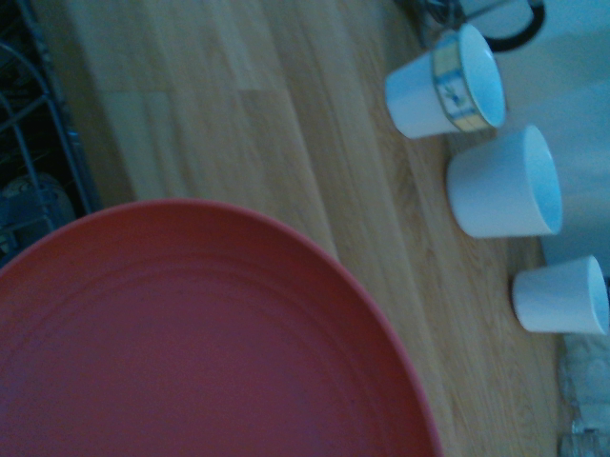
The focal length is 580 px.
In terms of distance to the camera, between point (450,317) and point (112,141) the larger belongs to point (450,317).
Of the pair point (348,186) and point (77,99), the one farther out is point (348,186).
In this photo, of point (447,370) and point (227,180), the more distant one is point (447,370).
